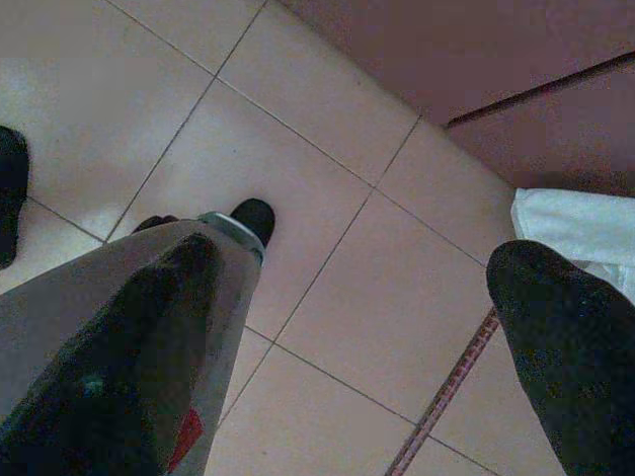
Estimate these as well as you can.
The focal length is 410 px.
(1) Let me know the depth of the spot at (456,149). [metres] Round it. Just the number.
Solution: 0.64
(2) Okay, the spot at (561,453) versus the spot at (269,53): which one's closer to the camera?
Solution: spot at (561,453)
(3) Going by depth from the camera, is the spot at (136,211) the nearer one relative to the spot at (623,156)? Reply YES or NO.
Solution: NO
